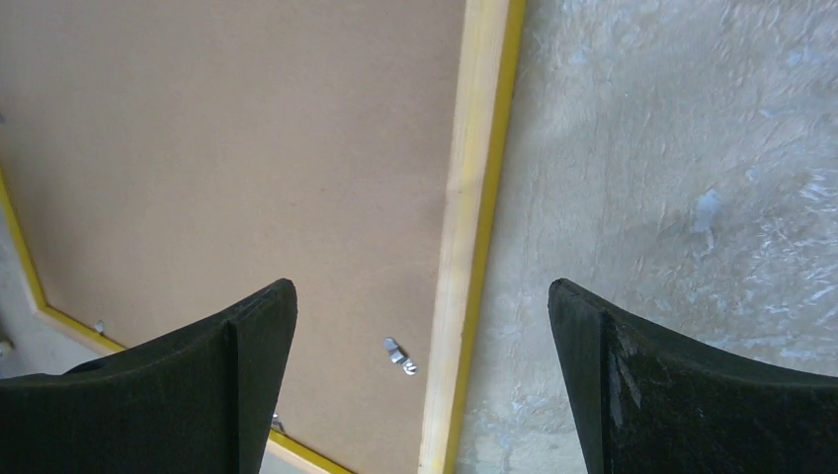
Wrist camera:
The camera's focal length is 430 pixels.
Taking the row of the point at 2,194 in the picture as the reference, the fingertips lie below it.
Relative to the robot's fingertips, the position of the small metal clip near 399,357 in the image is lower.
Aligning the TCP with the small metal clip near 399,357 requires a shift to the left.
